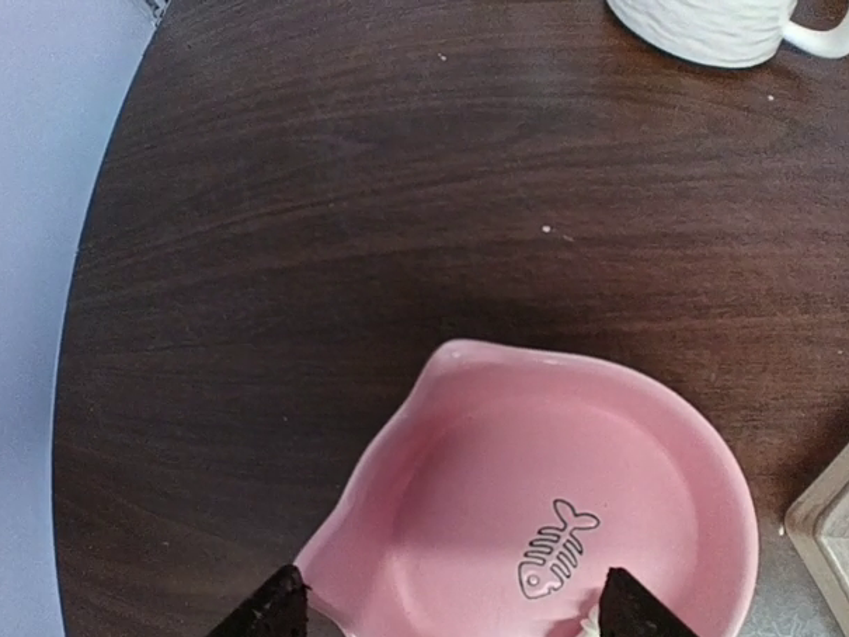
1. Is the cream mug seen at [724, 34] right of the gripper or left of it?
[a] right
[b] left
[a] right
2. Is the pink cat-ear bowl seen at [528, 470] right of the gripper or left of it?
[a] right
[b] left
[a] right
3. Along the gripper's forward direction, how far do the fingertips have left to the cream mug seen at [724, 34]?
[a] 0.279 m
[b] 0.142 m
[b] 0.142 m
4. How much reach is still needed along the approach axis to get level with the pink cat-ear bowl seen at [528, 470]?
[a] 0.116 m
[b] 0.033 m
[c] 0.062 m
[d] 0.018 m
[c] 0.062 m
